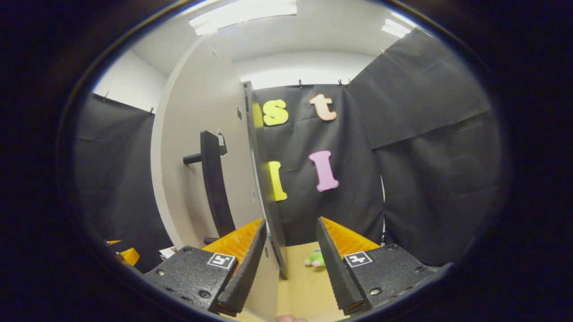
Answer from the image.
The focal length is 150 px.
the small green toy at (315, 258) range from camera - 48.7 cm
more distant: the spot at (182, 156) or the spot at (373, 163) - the spot at (373, 163)
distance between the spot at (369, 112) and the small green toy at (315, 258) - 103.6 cm
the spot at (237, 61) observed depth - 119.4 cm
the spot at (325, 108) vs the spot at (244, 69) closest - the spot at (325, 108)
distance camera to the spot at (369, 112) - 82.4 cm
